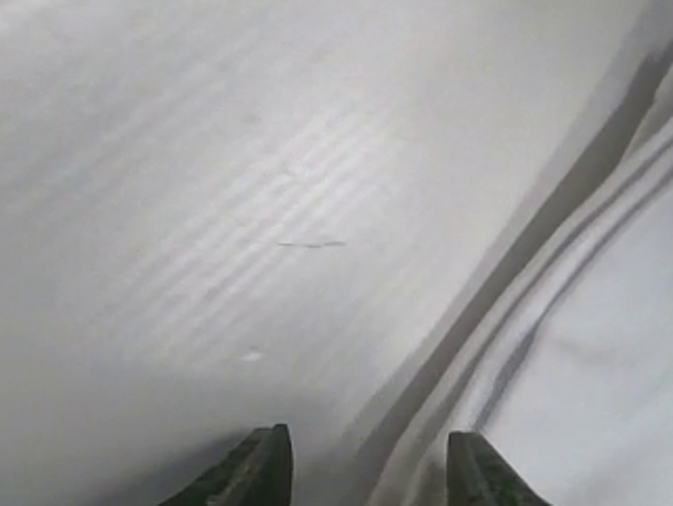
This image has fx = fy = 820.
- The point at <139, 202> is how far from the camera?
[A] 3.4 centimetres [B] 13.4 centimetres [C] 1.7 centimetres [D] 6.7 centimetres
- B
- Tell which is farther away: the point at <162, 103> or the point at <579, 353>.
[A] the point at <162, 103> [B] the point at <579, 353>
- B
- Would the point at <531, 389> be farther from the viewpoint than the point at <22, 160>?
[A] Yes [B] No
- A
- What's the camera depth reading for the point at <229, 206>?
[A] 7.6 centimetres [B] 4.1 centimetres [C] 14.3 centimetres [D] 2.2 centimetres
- C
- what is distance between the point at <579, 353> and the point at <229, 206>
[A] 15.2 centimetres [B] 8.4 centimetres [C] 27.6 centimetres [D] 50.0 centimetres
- B
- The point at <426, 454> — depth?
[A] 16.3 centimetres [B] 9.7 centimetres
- A
